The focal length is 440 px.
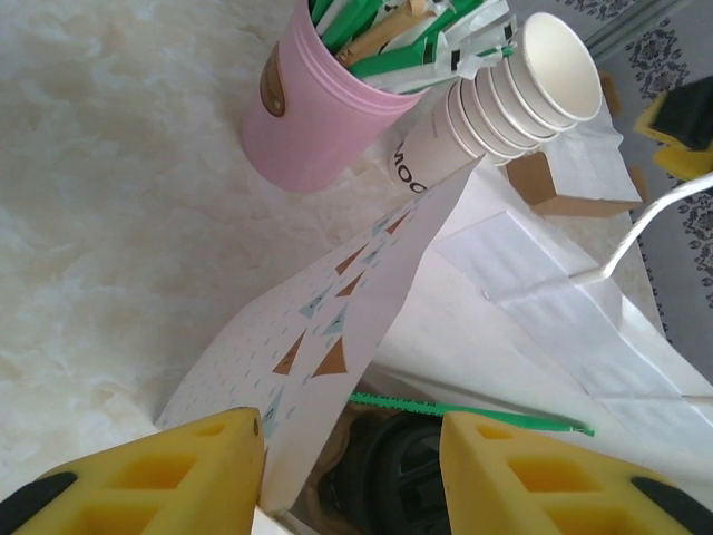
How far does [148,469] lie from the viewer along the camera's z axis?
7.1 cm

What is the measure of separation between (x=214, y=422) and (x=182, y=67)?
390 mm

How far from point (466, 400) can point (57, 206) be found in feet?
1.026

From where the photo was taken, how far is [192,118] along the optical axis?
14.92 inches

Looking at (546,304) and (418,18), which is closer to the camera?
(546,304)

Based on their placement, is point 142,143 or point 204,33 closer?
point 142,143

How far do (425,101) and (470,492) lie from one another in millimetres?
517

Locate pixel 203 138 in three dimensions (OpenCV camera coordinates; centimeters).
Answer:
(-12.7, -11.5, 38.0)

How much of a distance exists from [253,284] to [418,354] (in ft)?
0.563

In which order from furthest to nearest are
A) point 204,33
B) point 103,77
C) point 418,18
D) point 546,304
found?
point 204,33, point 103,77, point 418,18, point 546,304

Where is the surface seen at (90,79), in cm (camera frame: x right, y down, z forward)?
(-20.6, -15.3, 34.6)

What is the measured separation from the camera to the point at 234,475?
74 mm

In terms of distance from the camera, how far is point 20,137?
31.3 cm

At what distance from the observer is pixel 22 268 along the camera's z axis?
29.4cm

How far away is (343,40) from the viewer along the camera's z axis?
0.260 metres

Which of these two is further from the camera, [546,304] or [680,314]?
[680,314]

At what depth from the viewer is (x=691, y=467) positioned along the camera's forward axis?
199 millimetres

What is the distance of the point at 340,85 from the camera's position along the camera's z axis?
10.92 inches

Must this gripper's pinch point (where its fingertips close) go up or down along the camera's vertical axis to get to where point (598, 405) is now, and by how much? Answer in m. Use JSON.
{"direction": "down", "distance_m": 0.030}

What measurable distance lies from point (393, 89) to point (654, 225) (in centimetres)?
65.4

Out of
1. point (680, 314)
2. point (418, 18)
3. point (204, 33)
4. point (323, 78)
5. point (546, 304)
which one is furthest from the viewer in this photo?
point (680, 314)

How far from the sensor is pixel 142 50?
37.2 cm

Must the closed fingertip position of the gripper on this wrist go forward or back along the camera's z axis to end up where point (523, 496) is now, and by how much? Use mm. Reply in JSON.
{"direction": "back", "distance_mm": 35}

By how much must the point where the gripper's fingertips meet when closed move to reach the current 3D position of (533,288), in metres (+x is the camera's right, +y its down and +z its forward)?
(0.069, -0.028, 0.072)

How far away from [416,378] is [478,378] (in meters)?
0.047

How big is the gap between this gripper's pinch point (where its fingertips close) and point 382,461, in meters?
0.176

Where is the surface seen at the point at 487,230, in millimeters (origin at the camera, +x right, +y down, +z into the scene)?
(47, -14, 150)
